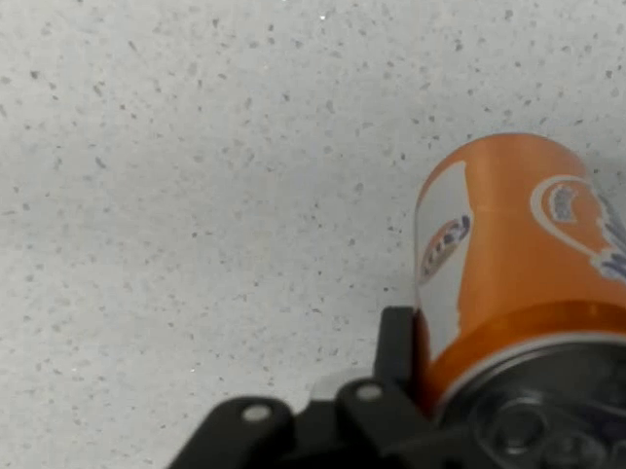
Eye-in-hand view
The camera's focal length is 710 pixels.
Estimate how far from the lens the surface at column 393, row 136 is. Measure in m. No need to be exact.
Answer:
0.27 m
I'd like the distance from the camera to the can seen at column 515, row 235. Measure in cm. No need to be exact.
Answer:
15 cm
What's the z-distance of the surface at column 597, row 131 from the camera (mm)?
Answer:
267 mm
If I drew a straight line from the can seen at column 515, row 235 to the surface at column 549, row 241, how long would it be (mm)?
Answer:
8 mm
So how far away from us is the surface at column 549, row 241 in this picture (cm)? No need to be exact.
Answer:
14 cm
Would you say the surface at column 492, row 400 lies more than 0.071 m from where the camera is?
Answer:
Yes
